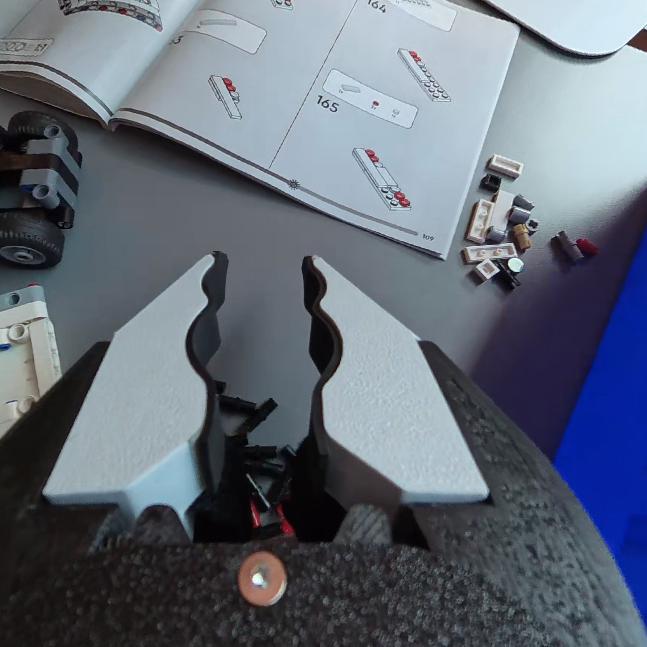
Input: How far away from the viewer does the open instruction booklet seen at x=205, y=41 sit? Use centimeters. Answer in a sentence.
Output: The open instruction booklet seen at x=205, y=41 lies at roughly 20.3 centimeters from the camera.
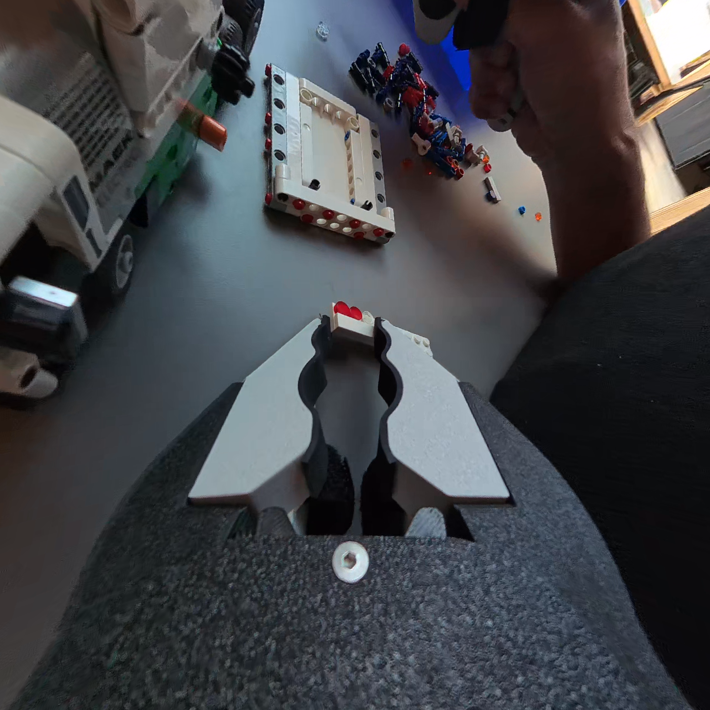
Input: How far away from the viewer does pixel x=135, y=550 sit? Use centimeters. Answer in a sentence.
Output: Pixel x=135, y=550 lies at roughly 5.5 centimeters from the camera.
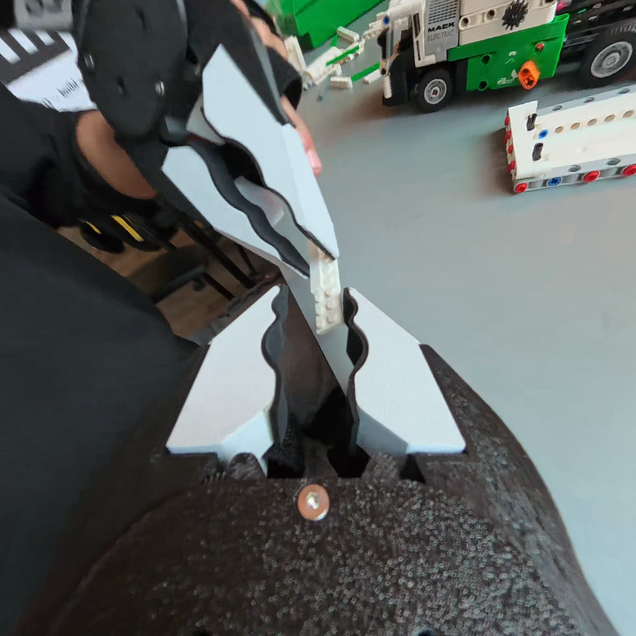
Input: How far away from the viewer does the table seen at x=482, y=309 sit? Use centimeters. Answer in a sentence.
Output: The table seen at x=482, y=309 lies at roughly 14.3 centimeters from the camera.
